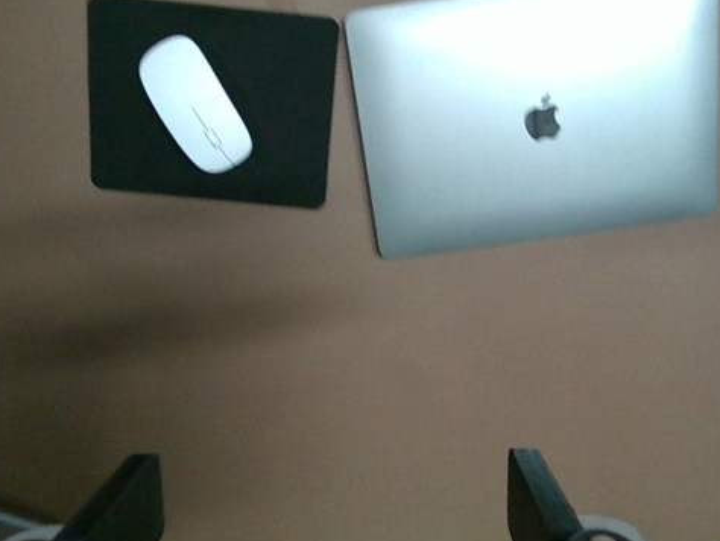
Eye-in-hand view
- What distance is the surface at <638, 143> from the camera at? (Unit: cm) Leave out the unit.
= 48.9
- need distance the surface at <392, 170> to the surface at <224, 157>
(Unit: cm) Leave out the unit.
= 14.1
- How far off is the surface at <34, 239> from whoever took this picture? (Unit: cm) Leave out the unit.
= 52.9
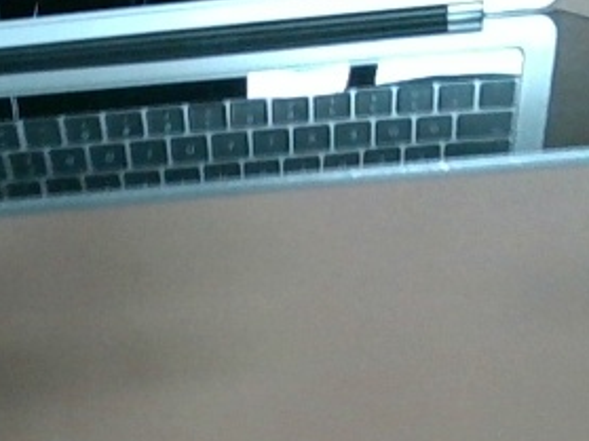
- What distance is the surface at <275, 36> from the camera at? (Unit: cm) Leave out the unit.
= 36.3
- need distance the surface at <537, 317> to the surface at <503, 427>
(Unit: cm) Leave out the unit.
= 6.5
- How far off is the surface at <165, 148> from whoever took this picture? (Unit: cm) Leave out the unit.
= 23.2
